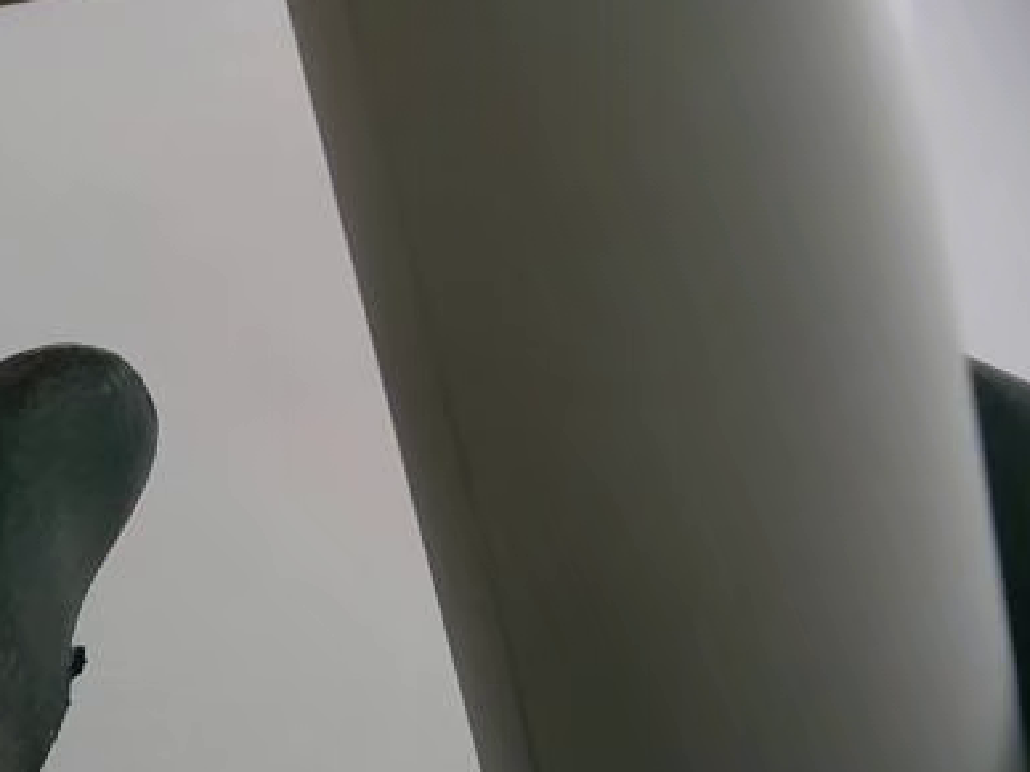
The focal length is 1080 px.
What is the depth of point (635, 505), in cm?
6.2
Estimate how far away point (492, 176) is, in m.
0.06
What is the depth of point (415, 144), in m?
0.06
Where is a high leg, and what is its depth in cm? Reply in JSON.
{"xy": [622, 173], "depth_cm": 6.0}
